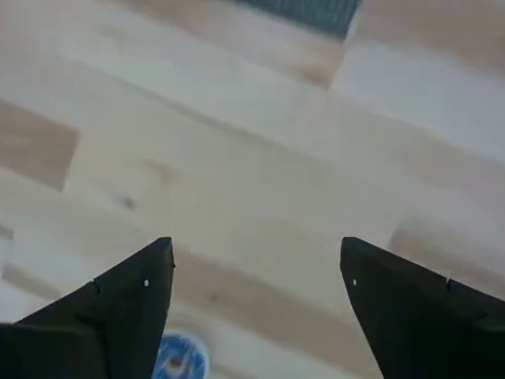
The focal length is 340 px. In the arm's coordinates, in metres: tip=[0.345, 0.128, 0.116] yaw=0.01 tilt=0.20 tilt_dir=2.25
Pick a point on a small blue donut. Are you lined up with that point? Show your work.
Small blue donut: pixel (172, 357)
Going straight down, the gripper lands at: (264, 181)
Offset right in the image ~ -0.062 m
Offset up in the image ~ -0.126 m
Image right, in the arm's axes = (cos(yaw), sin(yaw)) = (cos(0.01), sin(0.01)) = (1.000, 0.010)
Image up, in the arm's axes = (-sin(yaw), cos(yaw)) = (-0.010, 1.000)
Move = offset right * image right + offset up * image up = -0.062 * (1.000, 0.010) + (-0.126) * (-0.010, 1.000) = (-0.061, -0.127) m
New position = tip + move = (0.345, 0.128) + (-0.061, -0.127) = (0.284, 0.001) m
Length of the move = sqrt((-0.061)**2 + (-0.127)**2) = 0.141 m
Lined up (within 0.02 m)? 0.141 >= 0.02, so no
